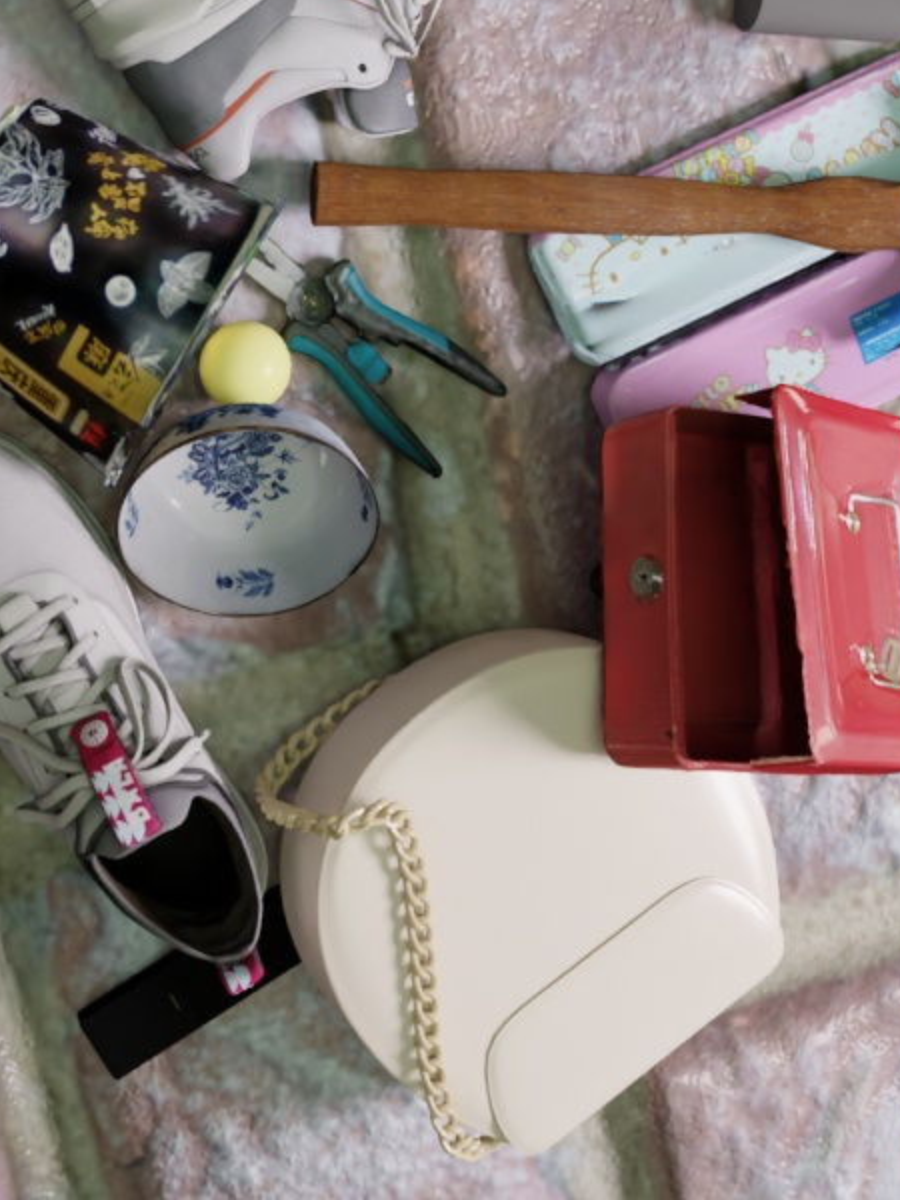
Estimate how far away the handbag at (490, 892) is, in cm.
81.7
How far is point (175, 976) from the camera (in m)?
0.843
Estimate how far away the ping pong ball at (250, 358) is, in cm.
80.0
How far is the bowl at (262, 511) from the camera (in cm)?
79.3
